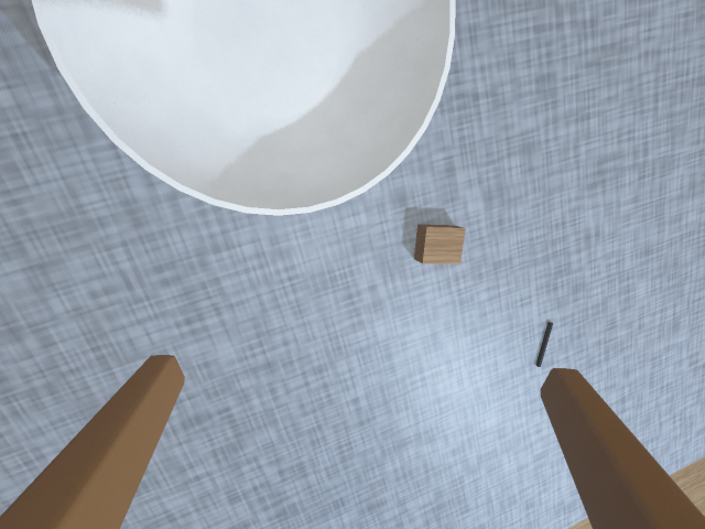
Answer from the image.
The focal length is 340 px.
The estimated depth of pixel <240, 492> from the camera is 263 mm.
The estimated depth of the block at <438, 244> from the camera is 237 mm.
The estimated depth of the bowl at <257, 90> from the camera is 195 mm.
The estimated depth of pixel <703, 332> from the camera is 356 mm.
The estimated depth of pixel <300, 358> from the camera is 248 mm.
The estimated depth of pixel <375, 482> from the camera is 295 mm.
